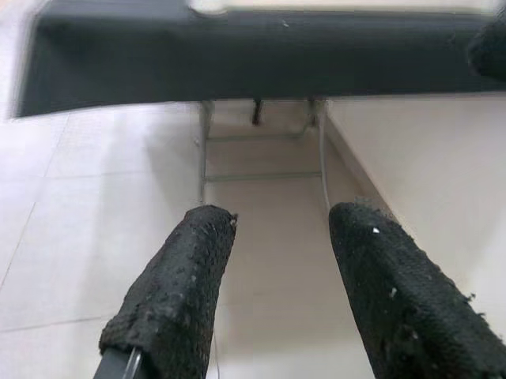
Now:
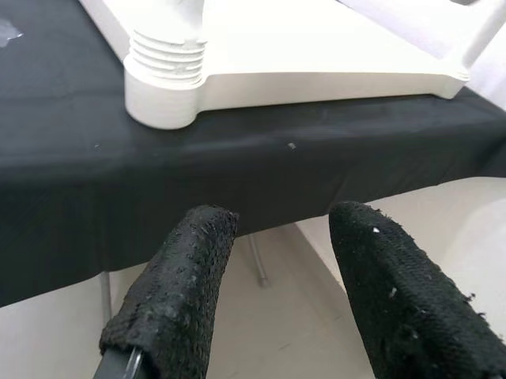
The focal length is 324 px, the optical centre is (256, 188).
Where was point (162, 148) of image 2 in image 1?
[187, 18]
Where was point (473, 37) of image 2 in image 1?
out of view
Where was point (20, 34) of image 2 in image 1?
out of view
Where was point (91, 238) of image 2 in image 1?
[148, 68]
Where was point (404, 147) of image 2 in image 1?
[386, 43]
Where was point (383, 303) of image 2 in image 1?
on the gripper
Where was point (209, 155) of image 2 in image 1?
[214, 23]
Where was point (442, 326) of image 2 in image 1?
on the gripper
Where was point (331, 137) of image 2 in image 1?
[309, 25]
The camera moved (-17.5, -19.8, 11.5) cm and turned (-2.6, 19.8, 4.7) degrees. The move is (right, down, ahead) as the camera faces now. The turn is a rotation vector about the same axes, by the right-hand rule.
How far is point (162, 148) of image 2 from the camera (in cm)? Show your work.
Match in image 1: (187, 18)
Lens distortion: small
Without the rotation = (187, 18) rotated by (2.6, -19.8, -4.7) degrees = (32, -19)
Parallax in y = -19 - 148 = -167 px
Pixels from centre = -19 - 188 = -207 px
Depth = (focal length · move down - pixels from centre · move ahead) / parallax = (324 · (-19.8) - (-207) · 11.5) / (-167) = (-6415.2 - (-2380.5)) / (-167) = -4034.7 / (-167) = 24.2 cm
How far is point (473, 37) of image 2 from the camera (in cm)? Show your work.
Match in image 1: out of view, so can't triangulate
Depth ≈ 48.7 cm
